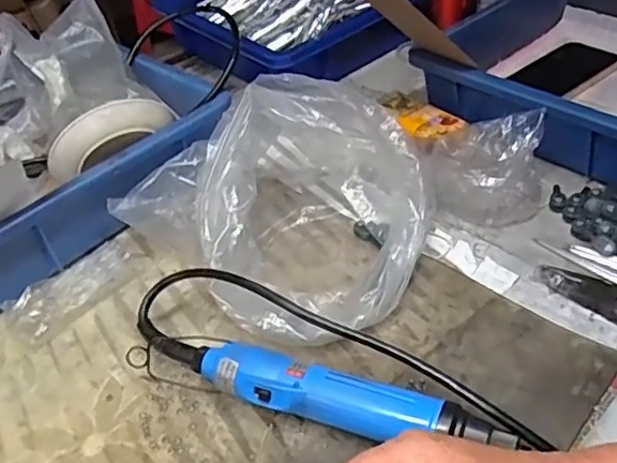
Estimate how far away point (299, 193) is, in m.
0.484
